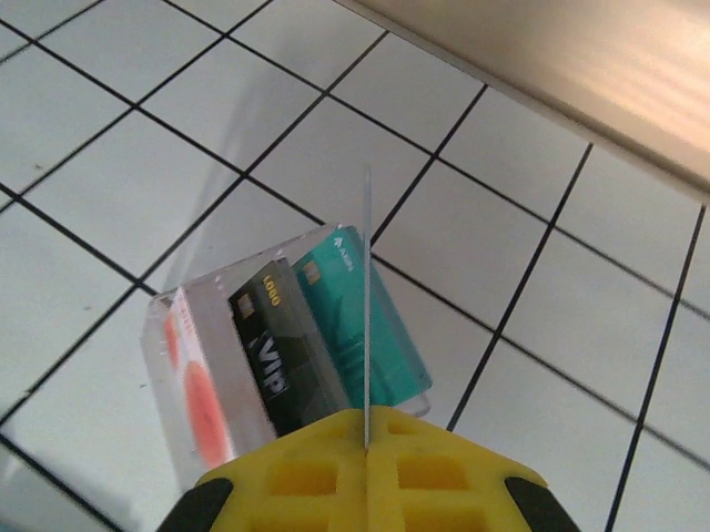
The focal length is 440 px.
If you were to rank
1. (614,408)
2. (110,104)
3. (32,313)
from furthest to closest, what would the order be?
(110,104) → (614,408) → (32,313)

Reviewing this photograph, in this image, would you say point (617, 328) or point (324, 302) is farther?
point (617, 328)

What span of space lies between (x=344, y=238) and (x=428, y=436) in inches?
5.60

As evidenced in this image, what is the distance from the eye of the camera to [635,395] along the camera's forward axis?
272mm

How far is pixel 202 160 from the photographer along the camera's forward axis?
30.3cm

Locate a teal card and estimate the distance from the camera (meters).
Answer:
(342, 310), 0.206 meters

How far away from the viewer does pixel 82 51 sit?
0.331 meters

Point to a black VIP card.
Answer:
[279, 344]

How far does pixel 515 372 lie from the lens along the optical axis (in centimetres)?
26.8

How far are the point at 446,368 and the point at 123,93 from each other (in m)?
0.299

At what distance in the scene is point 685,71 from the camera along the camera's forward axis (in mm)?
319

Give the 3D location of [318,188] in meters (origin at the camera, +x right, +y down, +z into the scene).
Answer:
(-0.025, -0.057, 0.306)

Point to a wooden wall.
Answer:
[577, 78]

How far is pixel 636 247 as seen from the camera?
32.1 cm

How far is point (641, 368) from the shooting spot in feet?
0.920

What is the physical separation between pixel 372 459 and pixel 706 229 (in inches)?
15.19

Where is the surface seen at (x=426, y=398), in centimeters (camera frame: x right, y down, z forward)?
(4.2, 7.4, 25.4)

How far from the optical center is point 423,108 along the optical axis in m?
0.351

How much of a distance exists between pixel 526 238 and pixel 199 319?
8.96 inches

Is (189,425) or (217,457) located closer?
(217,457)
